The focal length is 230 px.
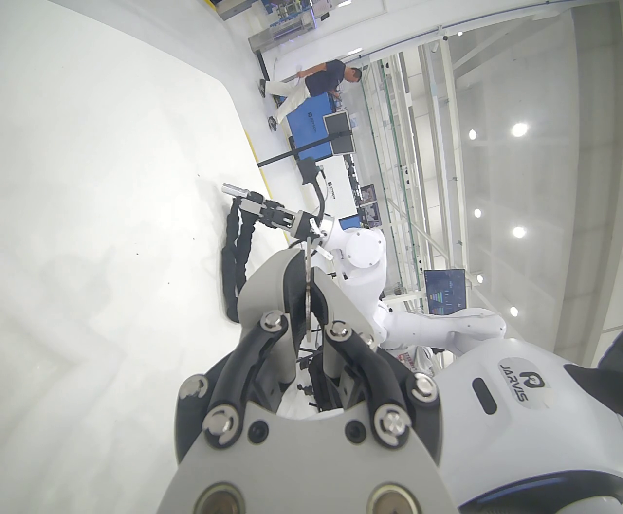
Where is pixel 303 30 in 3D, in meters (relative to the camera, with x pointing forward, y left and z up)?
(3.412, 0.065, 3.691)

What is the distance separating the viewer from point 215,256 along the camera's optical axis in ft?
1.354

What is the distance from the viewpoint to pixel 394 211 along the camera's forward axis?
580.4cm

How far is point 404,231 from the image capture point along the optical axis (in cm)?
586.8

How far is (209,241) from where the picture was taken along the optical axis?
15.92 inches

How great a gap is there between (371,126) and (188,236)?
19.163 ft

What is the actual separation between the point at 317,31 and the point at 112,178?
15.870ft

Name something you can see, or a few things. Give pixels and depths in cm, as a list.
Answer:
- screen [446,291]: 386.5 cm
- blue box [304,129]: 419.1 cm
- bench [96,145]: 24.2 cm

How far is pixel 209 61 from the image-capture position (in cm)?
217.1

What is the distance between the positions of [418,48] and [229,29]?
348.1 cm

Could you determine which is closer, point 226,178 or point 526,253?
point 226,178

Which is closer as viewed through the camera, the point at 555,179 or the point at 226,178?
the point at 226,178

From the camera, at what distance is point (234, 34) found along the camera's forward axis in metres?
2.999

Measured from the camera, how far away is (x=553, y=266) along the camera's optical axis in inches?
132.44

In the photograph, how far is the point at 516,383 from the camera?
353 mm

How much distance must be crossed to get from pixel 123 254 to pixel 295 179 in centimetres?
429.3

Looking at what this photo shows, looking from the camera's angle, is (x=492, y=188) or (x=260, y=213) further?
(x=492, y=188)

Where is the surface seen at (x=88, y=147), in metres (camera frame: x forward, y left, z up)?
(0.232, 0.236, 0.129)
